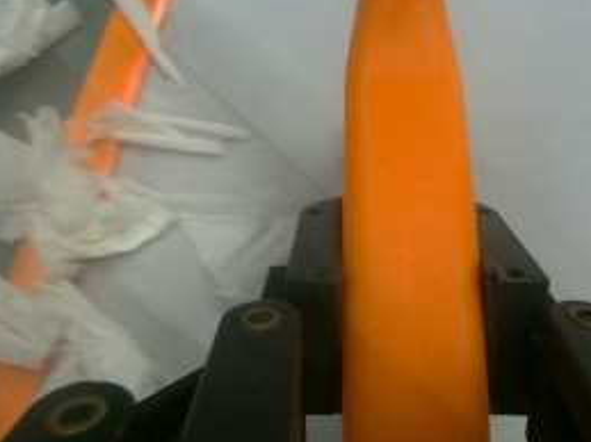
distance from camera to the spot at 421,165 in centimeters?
8.6 cm

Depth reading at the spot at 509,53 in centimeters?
18.3 cm

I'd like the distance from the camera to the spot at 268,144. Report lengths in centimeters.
17.7 cm

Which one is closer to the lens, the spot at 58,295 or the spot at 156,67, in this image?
The spot at 58,295

